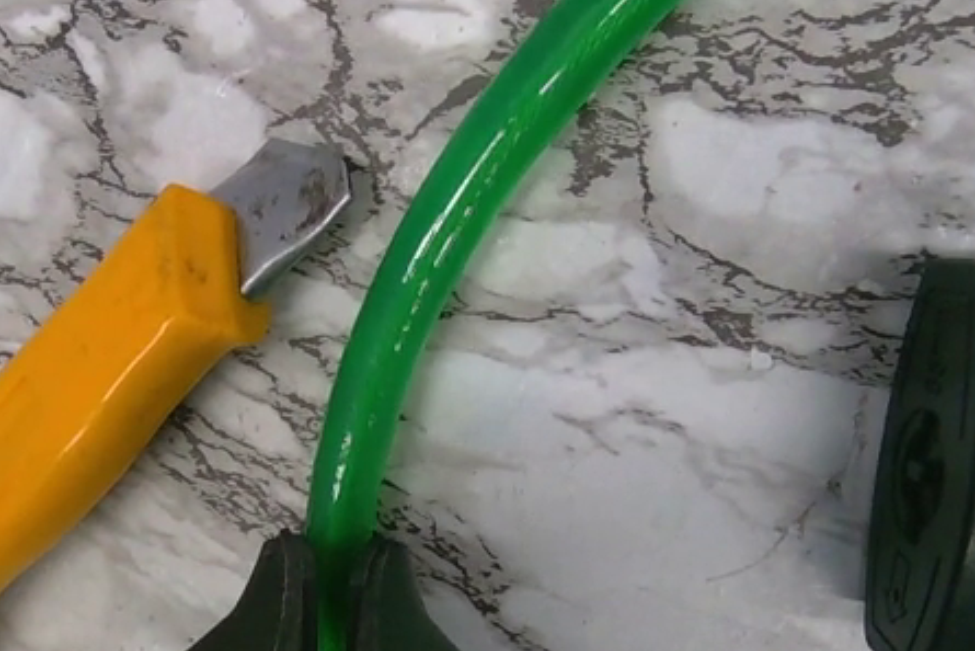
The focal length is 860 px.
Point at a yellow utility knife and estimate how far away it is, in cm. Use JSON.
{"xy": [77, 404], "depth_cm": 14.0}
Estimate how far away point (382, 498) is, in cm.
15.1
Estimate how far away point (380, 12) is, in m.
0.132
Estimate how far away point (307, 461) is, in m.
0.153
